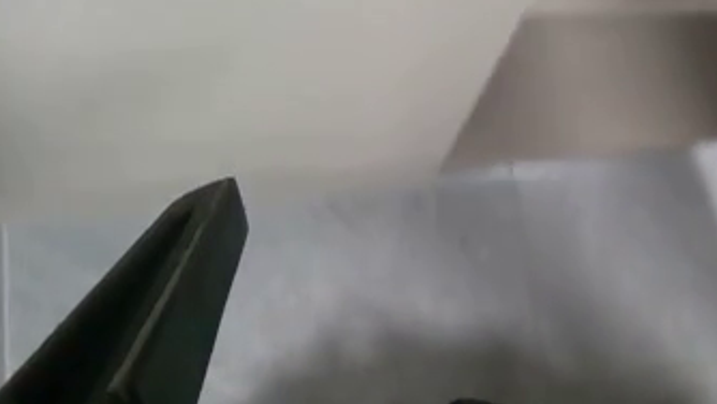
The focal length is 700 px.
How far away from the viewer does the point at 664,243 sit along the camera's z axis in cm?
80.8

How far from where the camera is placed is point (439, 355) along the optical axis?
2.502 feet

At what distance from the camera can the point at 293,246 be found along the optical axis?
0.765 m

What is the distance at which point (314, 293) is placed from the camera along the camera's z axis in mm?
759

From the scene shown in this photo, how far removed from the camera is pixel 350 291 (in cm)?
76.3

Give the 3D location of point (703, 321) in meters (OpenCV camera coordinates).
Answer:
(0.418, 0.144, 0.799)

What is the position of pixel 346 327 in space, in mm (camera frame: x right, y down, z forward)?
(-10, 135, 758)

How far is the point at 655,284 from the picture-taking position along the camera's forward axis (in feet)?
2.624

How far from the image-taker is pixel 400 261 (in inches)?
30.42

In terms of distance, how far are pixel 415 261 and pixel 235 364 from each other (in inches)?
8.56

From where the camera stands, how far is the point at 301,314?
755 mm

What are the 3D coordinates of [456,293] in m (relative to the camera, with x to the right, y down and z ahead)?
(0.110, 0.102, 0.774)

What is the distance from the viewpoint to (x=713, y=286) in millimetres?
808

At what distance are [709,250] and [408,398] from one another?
411 mm
